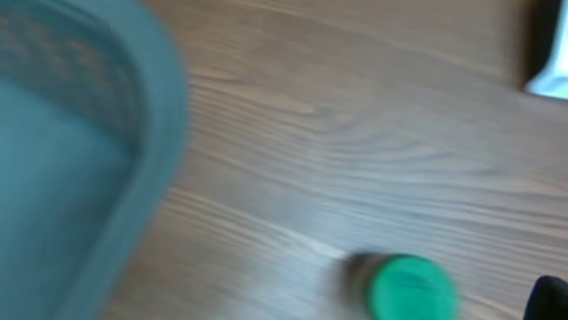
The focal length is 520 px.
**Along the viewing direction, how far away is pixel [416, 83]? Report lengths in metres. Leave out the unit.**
0.536

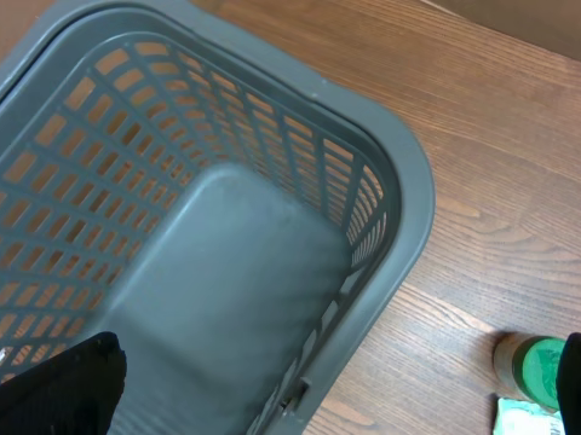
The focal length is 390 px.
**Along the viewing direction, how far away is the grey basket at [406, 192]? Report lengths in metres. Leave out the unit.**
0.219

